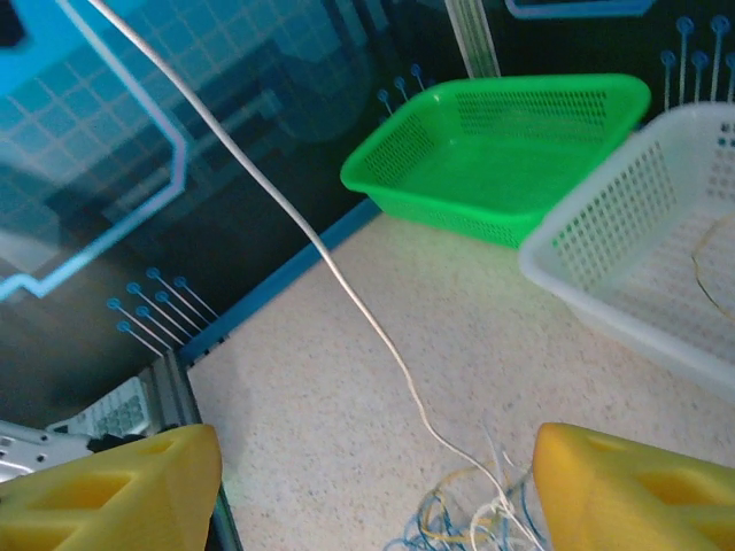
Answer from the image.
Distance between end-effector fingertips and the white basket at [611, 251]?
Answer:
~44.4 cm
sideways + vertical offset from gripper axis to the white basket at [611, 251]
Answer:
right 24.5 cm / down 10.4 cm
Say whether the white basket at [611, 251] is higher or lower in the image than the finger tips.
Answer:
higher
